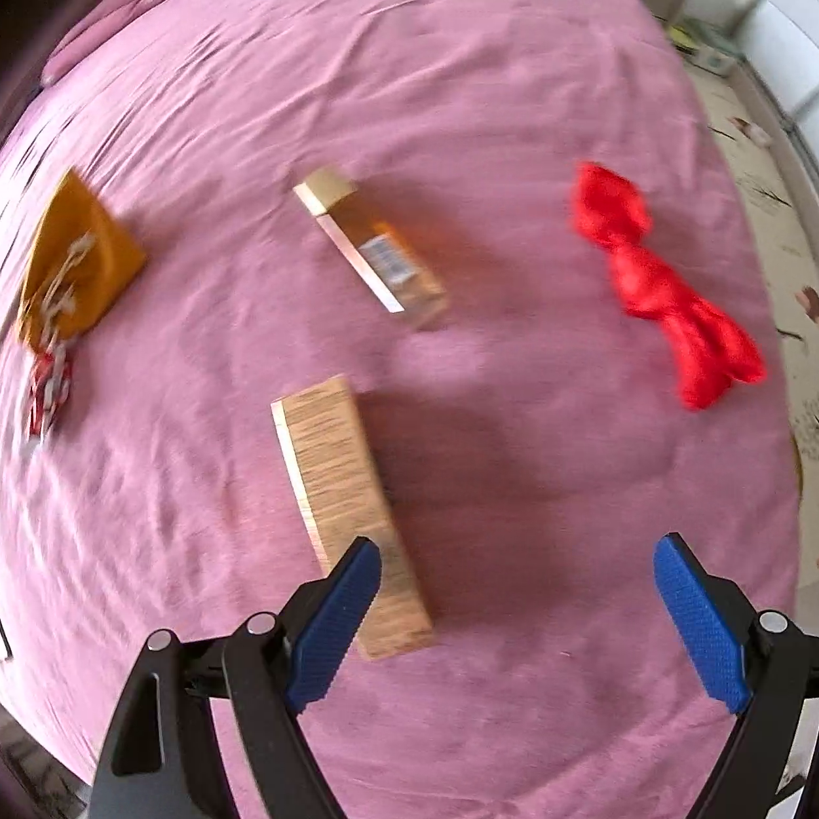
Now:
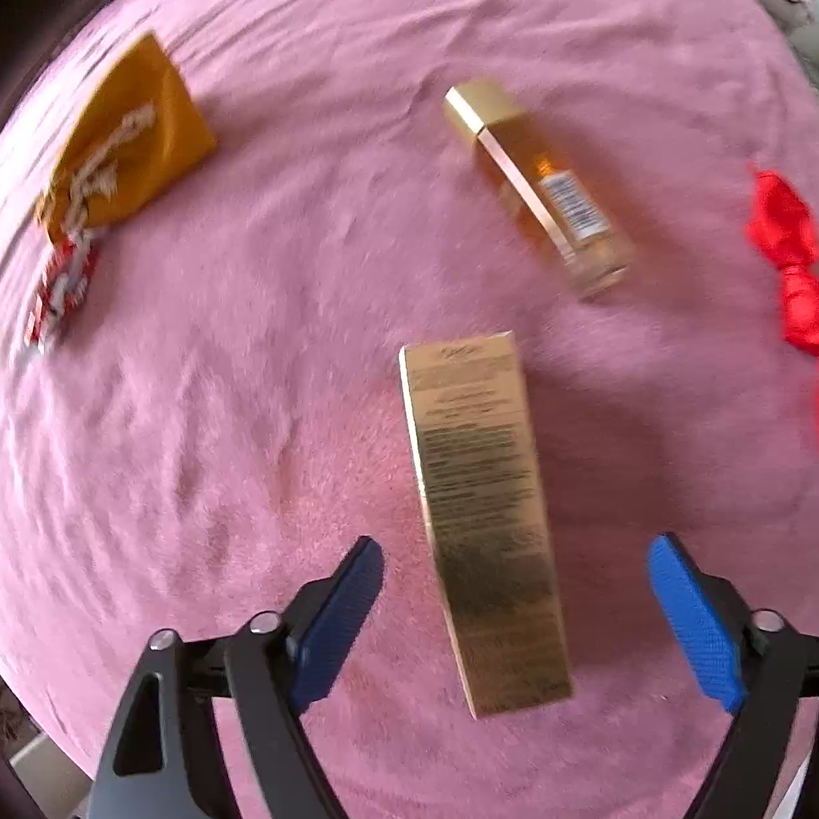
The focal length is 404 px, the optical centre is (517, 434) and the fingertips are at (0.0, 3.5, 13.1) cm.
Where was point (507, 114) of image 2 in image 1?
[342, 194]
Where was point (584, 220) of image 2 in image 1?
[397, 271]
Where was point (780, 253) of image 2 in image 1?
[604, 237]
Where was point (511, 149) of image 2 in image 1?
[344, 224]
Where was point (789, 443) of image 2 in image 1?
[645, 407]
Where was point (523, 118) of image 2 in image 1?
[355, 194]
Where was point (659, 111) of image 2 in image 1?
[489, 137]
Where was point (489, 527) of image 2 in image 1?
[345, 511]
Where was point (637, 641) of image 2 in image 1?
[518, 601]
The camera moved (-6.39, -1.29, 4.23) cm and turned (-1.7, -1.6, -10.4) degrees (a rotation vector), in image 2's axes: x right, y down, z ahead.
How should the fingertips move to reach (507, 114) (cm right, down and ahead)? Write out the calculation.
Match in image 1: (342, 194)
Lens distortion: too large to triangulate
Depth by eye ≈ 13.9 cm
Right of the camera ≈ -0.4 cm
Down from the camera ≈ -14.4 cm
From the fingertips = (right, down, depth) - fingertips = (-0.4, -14.4, 13.9) - (0.0, 3.5, 13.1) = (-0.4, -17.9, 0.8) cm
If I closed now, would that point be between the fingertips? no
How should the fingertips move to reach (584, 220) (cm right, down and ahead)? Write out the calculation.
Match in image 1: (397, 271)
Lens distortion: too large to triangulate
Depth by eye ≈ 13.9 cm
Right of the camera ≈ 2.6 cm
Down from the camera ≈ -8.3 cm
From the fingertips = (right, down, depth) - fingertips = (2.6, -8.3, 13.9) - (0.0, 3.5, 13.1) = (2.6, -11.8, 0.8) cm
If I closed now, would that point be between the fingertips? no
